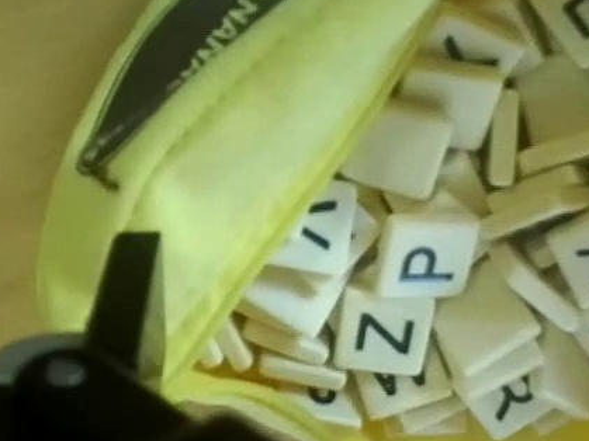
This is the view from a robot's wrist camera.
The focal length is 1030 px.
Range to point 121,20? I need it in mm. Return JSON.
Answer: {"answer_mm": 207}
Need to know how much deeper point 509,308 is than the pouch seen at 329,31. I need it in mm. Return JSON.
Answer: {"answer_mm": 48}
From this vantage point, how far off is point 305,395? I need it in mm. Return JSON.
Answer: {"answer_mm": 224}
